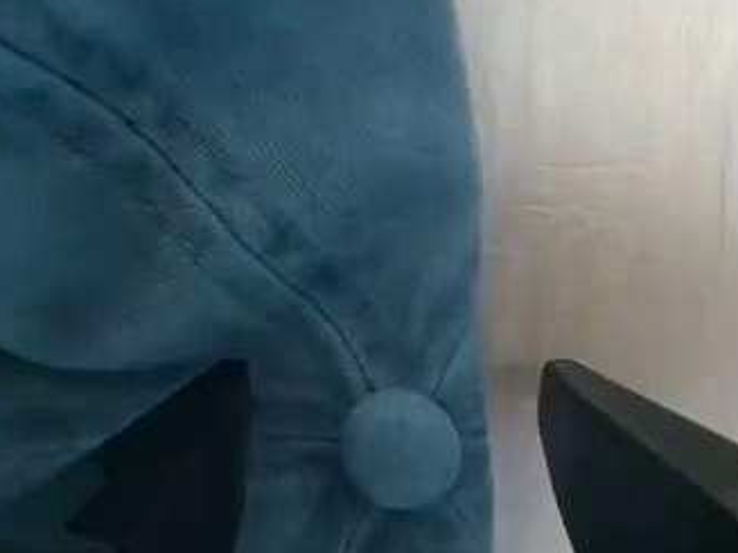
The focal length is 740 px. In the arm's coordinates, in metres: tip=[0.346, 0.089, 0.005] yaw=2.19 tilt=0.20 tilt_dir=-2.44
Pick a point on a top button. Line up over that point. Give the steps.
Top button: at (400, 436)
Spot straight below the gripper: (413, 405)
Offset right in the image ≈ -0.002 m
Offset up in the image ≈ -0.003 m
Image right, in the arm's axes = (cos(yaw), sin(yaw)) = (cos(2.19), sin(2.19)) = (-0.580, 0.814)
Image up, in the arm's axes = (-sin(yaw), cos(yaw)) = (-0.814, -0.580)
Move = offset right · image right + offset up · image up = -0.002 · (-0.580, 0.814) + (-0.003) · (-0.814, -0.580) = (0.004, 0.000) m
New position = tip + move = (0.346, 0.089) + (0.004, 0.000) = (0.350, 0.089) m
Length of the move = √(0.004² + 0.000²) = 0.004 m
Lined up before moving (within 0.02 m)? 0.004 < 0.02, so yes
